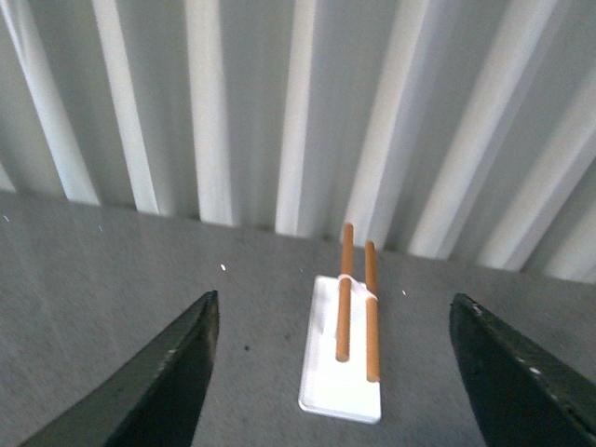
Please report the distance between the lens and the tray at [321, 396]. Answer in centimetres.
44.3 cm.
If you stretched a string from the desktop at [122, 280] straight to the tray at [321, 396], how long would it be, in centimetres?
35.3 cm.
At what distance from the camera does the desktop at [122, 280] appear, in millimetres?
579 mm.
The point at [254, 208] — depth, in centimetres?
72.2 cm.
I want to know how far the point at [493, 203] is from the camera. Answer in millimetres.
653 mm.
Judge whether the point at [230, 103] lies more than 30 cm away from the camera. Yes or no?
Yes.
